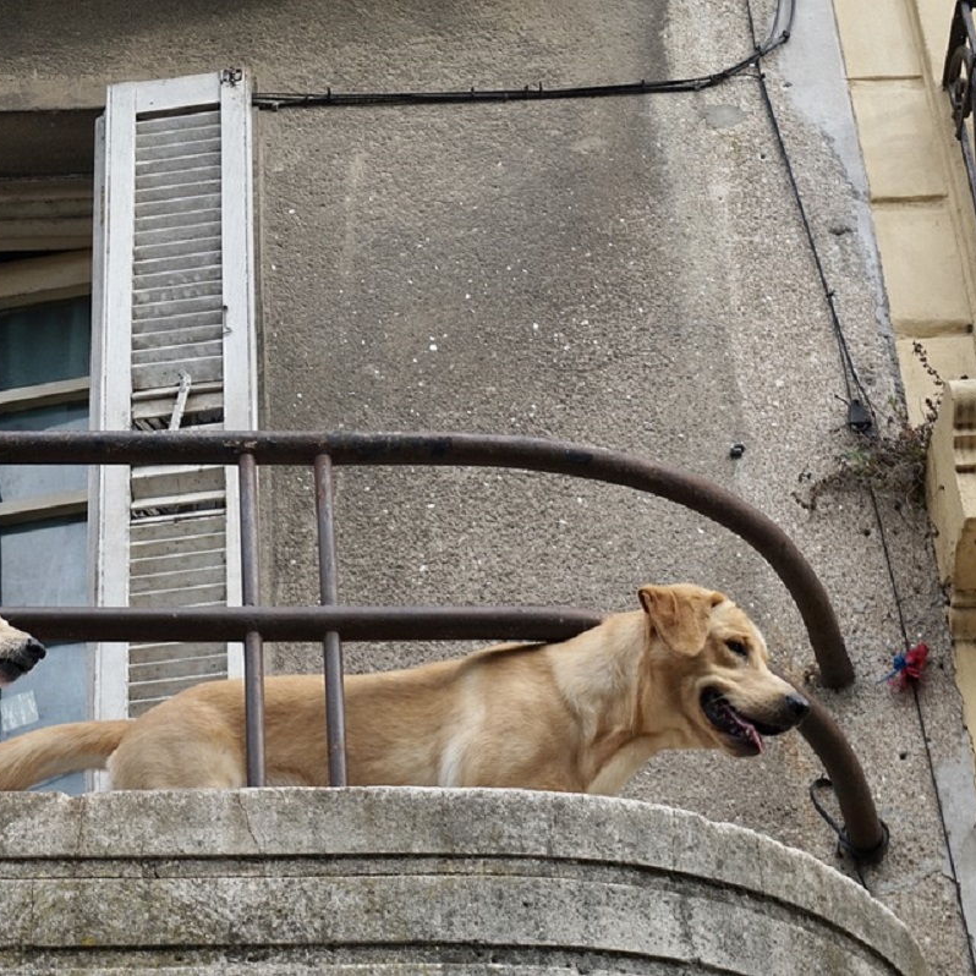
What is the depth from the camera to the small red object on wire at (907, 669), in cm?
650.8
